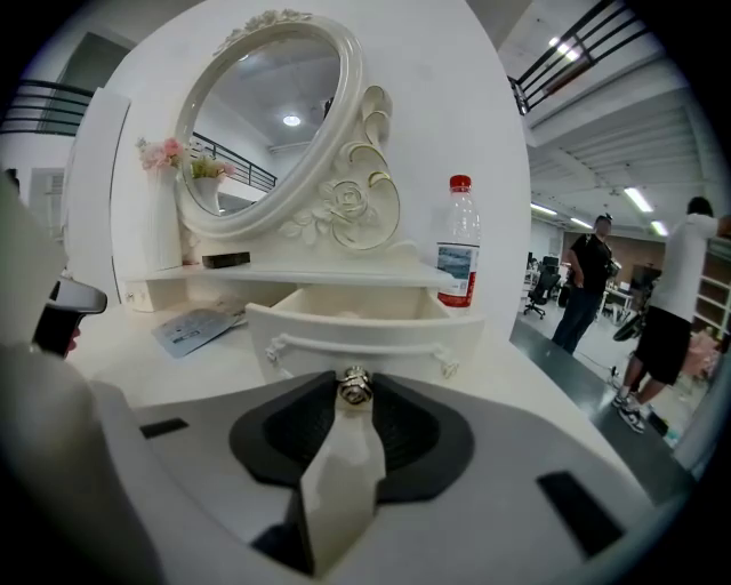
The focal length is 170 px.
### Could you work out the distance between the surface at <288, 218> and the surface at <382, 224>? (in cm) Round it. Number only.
16

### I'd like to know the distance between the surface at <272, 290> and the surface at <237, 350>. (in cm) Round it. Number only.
15

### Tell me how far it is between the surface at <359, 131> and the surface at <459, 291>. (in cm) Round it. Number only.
30

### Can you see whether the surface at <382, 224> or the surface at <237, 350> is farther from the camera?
surface at <382, 224>

